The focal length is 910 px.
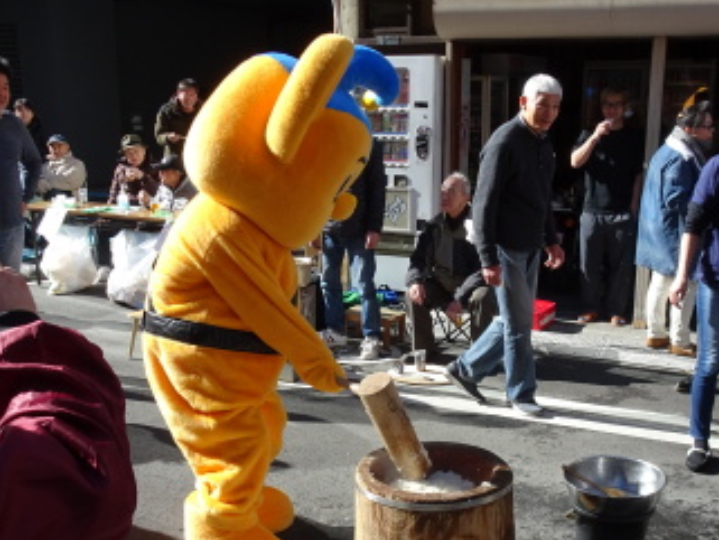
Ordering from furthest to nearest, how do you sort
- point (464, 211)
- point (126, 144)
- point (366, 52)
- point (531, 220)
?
1. point (126, 144)
2. point (464, 211)
3. point (531, 220)
4. point (366, 52)

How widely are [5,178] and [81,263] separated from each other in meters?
3.44

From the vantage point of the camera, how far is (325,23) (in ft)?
65.8

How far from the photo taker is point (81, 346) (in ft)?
4.84

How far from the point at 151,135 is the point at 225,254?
591 inches

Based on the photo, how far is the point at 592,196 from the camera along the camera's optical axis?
867cm

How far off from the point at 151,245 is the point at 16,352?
7.50m

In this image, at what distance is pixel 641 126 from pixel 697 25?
2250 mm

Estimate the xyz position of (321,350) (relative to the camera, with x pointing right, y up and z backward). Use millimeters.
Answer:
(-150, -322, -3609)

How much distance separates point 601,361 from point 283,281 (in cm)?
429

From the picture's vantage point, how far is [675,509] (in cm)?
460

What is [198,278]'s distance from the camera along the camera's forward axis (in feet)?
12.1

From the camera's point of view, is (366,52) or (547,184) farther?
(547,184)

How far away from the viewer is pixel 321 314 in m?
8.14

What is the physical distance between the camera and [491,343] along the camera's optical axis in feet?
20.3

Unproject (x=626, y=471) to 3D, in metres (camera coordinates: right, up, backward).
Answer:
(1.20, -0.91, -4.02)

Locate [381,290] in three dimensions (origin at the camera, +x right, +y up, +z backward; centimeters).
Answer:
(23, -21, -921)

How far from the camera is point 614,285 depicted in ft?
28.2

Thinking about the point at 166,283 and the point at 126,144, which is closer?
the point at 166,283

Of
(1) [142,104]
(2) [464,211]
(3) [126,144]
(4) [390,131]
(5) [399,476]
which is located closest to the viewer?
(5) [399,476]

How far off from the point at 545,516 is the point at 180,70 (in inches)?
617

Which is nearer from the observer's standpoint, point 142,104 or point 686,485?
point 686,485

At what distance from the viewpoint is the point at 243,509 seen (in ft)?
12.6
